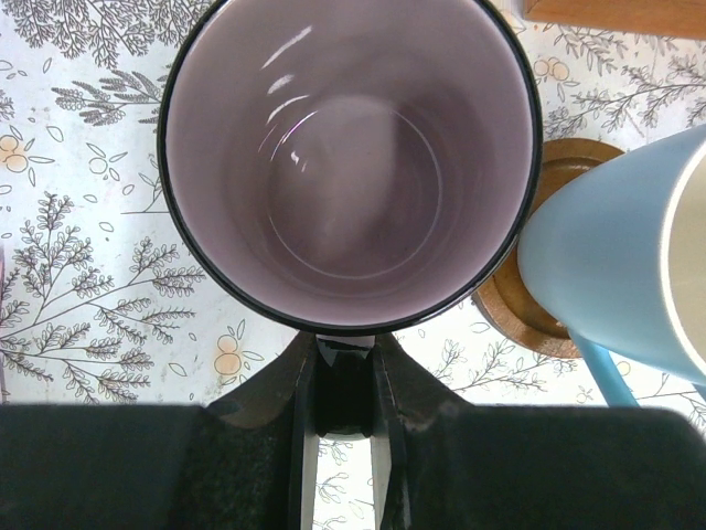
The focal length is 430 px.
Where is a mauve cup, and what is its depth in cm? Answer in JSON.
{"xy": [351, 144], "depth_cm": 14.5}
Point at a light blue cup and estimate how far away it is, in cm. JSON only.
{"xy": [611, 256], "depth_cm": 12.8}
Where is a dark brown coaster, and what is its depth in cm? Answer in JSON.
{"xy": [503, 298], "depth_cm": 21.0}
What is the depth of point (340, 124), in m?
0.14
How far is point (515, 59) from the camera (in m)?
0.10
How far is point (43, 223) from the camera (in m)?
0.20
